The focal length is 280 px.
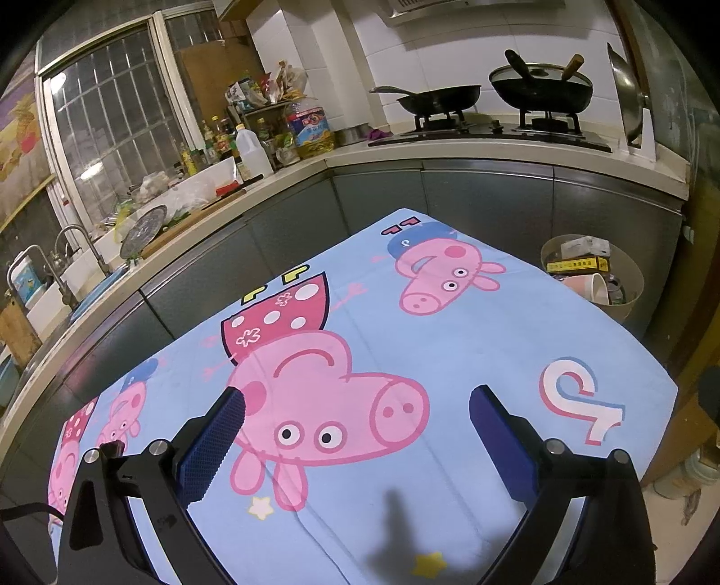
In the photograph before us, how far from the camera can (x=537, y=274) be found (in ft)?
1.050

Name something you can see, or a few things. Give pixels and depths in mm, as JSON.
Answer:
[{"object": "light blue cartoon-pig cloth", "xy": [473, 324], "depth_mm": 303}, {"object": "grey-fronted kitchen counter", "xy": [450, 158], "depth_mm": 629}]

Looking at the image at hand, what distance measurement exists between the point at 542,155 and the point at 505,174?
0.118m

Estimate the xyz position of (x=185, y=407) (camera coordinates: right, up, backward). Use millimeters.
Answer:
(-246, -144, -321)

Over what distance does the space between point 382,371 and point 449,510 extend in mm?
164

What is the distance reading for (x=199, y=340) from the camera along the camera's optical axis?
1.429 feet

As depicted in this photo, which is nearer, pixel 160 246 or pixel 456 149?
pixel 456 149

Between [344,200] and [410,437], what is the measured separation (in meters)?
0.935

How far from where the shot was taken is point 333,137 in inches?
43.35

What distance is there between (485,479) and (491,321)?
18.1cm

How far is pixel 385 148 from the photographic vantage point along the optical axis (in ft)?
2.414

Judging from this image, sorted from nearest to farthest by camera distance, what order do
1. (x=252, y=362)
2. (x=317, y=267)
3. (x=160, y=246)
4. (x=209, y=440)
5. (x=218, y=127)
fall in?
(x=209, y=440)
(x=252, y=362)
(x=317, y=267)
(x=160, y=246)
(x=218, y=127)

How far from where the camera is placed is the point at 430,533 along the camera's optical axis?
0.161 m

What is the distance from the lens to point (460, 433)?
219 millimetres

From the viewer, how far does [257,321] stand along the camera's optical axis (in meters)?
0.422

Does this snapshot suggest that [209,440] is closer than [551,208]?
Yes

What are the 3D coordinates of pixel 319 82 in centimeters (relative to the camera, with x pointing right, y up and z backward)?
(-18.5, 112.6, -102.0)

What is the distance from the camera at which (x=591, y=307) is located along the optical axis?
25.4 cm
